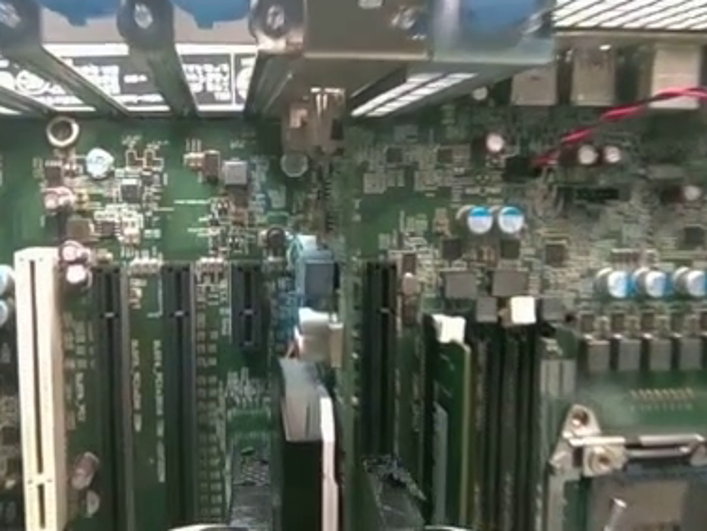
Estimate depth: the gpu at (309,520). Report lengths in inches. 6.3 in
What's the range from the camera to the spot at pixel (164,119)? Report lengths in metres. 0.218 m
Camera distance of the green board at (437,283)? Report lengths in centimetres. 23.8 cm
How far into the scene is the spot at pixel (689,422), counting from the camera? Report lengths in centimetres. 25.7 cm
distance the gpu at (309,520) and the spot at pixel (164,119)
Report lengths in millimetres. 124 mm
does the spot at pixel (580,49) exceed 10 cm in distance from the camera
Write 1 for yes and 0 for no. 1
